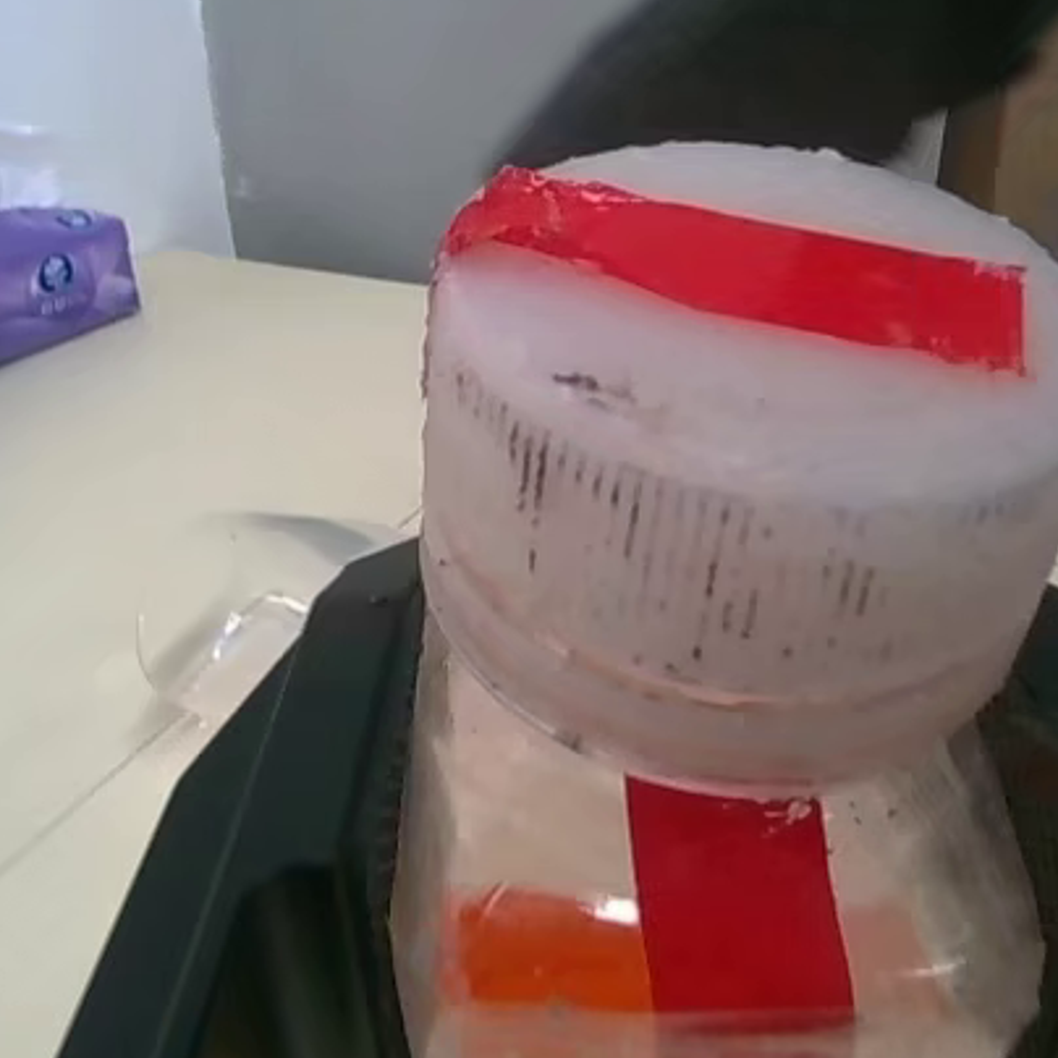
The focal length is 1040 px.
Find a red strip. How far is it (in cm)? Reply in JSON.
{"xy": [713, 263], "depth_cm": 6.1}
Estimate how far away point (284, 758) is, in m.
0.063
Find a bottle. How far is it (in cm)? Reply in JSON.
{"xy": [747, 527], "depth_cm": 5.0}
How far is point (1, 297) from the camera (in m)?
0.557
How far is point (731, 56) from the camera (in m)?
0.084
